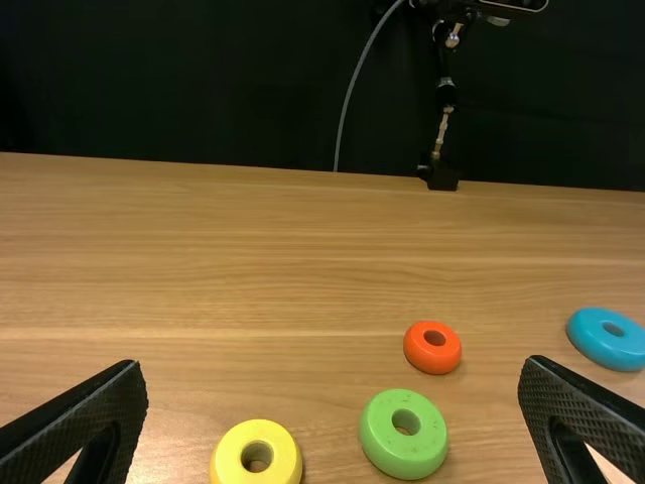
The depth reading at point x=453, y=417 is 25.9 centimeters.
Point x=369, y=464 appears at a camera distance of 22.6 centimeters.
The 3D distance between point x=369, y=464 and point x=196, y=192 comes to 38.8 centimeters.
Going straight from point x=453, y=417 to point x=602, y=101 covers 72.1 centimeters.
